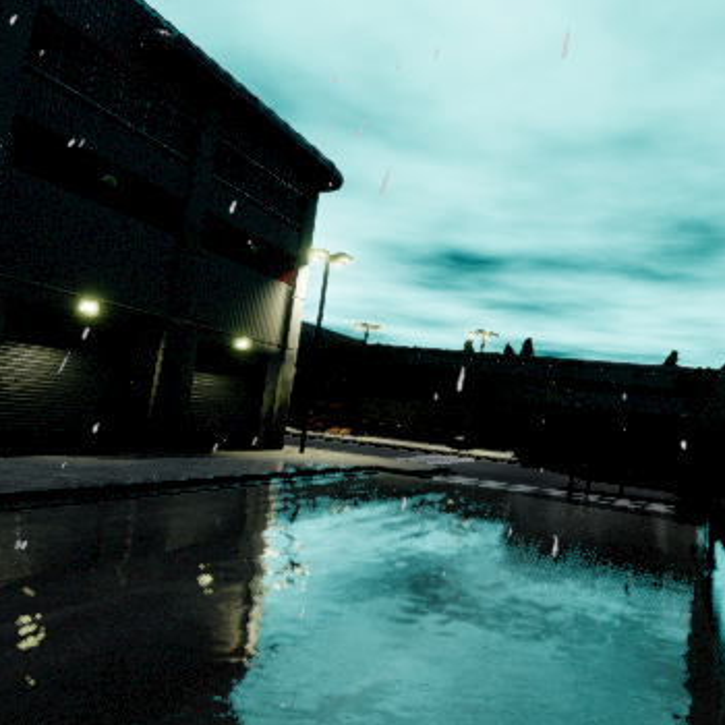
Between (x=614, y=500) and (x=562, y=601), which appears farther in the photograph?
(x=614, y=500)

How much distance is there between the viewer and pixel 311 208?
110ft

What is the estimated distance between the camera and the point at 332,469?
26266 mm

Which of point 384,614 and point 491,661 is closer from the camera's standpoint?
point 491,661

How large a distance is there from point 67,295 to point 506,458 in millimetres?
34099

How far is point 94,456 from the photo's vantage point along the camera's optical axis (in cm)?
2250

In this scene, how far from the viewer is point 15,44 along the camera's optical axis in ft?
62.9

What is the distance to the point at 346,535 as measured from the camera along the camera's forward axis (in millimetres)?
14195

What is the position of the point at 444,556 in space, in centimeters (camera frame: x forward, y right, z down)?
(1287, 165, 372)

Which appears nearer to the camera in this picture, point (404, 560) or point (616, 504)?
point (404, 560)

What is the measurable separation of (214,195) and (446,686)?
2376 centimetres

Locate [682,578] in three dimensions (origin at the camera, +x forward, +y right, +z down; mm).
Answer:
(12493, 6343, 4278)

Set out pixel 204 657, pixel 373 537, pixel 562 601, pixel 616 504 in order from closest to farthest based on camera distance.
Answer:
pixel 204 657 < pixel 562 601 < pixel 373 537 < pixel 616 504

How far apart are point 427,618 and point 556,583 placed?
11.8 feet

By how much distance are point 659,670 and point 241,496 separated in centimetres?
1295

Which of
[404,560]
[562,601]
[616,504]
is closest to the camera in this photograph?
[562,601]

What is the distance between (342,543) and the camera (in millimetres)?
13292

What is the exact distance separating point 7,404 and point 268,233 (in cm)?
1351

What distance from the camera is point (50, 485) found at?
15.7 meters

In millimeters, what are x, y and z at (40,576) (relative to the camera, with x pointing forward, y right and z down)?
(9543, -4095, 2769)

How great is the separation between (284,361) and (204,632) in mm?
25022

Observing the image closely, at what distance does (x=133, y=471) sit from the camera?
19.7m

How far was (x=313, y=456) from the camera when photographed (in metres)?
31.6
